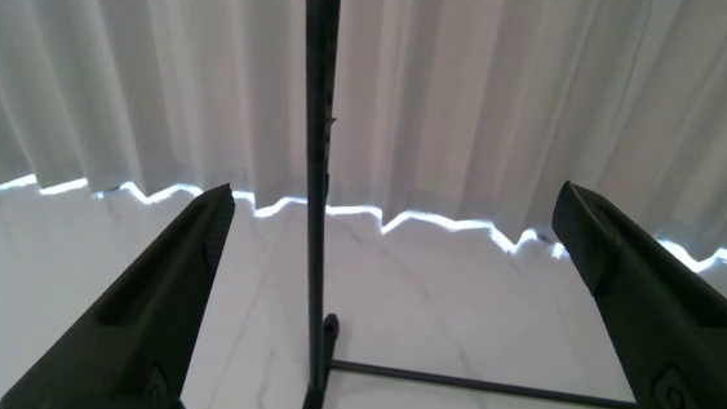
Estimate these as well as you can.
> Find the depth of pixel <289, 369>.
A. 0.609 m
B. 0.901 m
B.
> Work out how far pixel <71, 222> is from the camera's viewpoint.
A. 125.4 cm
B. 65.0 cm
A.
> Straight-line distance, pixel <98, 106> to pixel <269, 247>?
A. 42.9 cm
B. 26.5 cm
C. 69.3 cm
C.
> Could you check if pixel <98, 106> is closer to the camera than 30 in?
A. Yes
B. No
B.
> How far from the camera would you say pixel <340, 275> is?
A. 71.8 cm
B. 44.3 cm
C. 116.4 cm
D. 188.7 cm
C.
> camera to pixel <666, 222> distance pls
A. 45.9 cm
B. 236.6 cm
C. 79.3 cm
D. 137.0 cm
D.
